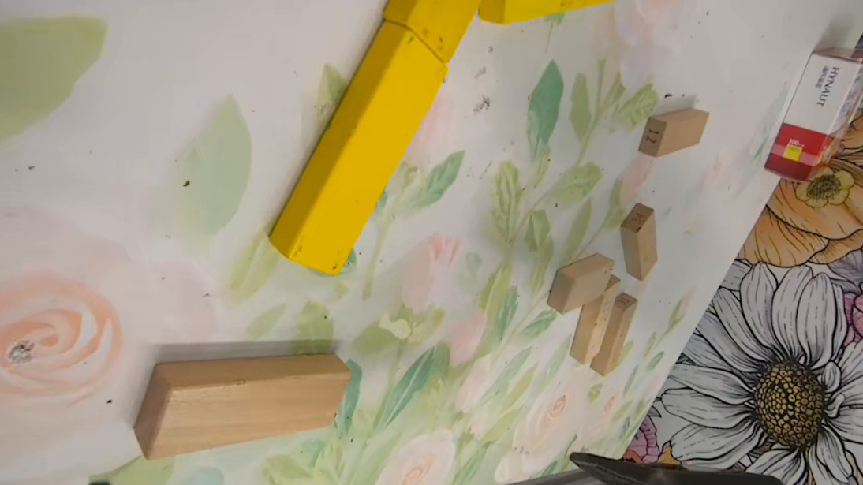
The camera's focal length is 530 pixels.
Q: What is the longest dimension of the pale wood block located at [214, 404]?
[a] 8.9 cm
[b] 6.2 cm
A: [a]
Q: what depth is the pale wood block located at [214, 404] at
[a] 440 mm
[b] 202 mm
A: [b]
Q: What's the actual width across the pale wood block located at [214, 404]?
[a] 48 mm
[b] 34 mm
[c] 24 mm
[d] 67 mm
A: [b]
